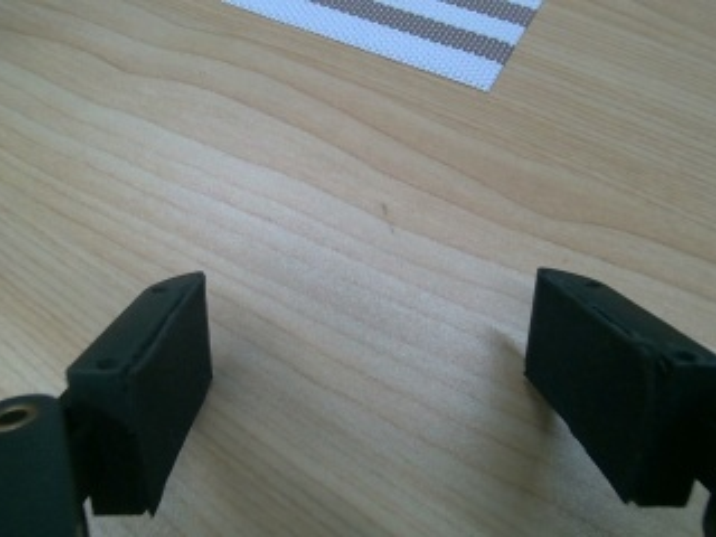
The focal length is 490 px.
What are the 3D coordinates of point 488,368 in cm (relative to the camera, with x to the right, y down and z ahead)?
(2.9, 2.2, 11.0)

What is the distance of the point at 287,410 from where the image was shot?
0.102 meters

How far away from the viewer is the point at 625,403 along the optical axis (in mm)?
69

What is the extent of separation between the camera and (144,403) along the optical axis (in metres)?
0.062

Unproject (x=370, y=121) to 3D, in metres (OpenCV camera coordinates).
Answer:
(0.003, -0.043, 0.144)

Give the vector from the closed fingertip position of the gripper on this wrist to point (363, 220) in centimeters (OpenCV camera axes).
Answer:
(-0.1, -1.9, 1.4)

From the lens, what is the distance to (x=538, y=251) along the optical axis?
0.125 meters

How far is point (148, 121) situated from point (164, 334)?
0.312ft

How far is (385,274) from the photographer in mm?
120

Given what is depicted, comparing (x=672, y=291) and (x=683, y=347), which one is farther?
(x=672, y=291)

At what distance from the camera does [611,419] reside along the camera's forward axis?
72mm

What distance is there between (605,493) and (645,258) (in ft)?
0.195

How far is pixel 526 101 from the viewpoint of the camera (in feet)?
0.498

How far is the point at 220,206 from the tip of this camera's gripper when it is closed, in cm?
4.7

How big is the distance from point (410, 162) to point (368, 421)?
72mm

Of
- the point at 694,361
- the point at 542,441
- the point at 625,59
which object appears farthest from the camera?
the point at 625,59

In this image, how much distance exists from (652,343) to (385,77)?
11.7 cm

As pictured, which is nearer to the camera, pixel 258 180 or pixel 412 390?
pixel 412 390

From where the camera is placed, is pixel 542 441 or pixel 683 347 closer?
pixel 683 347

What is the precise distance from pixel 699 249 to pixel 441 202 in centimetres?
6.6

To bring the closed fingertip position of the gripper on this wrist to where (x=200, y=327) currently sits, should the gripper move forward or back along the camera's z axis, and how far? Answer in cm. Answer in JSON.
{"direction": "back", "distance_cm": 2.9}

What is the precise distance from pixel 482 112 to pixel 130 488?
0.133m

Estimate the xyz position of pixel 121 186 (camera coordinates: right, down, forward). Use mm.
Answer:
(-64, -22, 128)

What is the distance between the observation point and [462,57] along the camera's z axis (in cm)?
16.0

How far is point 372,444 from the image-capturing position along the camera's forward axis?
3.93 inches

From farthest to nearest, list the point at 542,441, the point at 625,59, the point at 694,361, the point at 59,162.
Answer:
the point at 625,59
the point at 59,162
the point at 542,441
the point at 694,361

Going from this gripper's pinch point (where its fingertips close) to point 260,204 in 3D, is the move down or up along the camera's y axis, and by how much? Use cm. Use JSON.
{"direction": "up", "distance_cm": 2.3}
